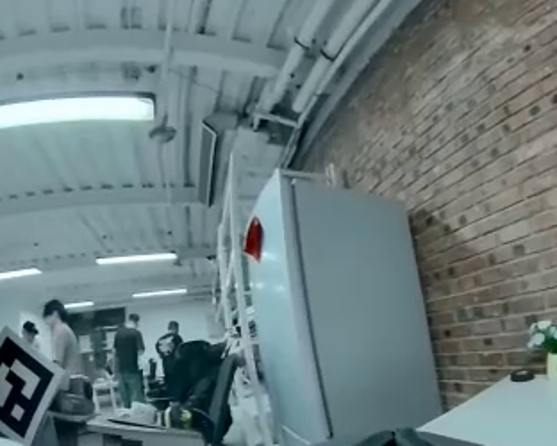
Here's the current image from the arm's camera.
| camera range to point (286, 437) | 84.8 cm. |
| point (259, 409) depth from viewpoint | 105.9 cm. |
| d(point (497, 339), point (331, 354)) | 55.6 cm. |
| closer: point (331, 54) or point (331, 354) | Point (331, 354). |
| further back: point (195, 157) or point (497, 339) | Point (195, 157). |
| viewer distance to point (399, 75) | 126.1 cm. |
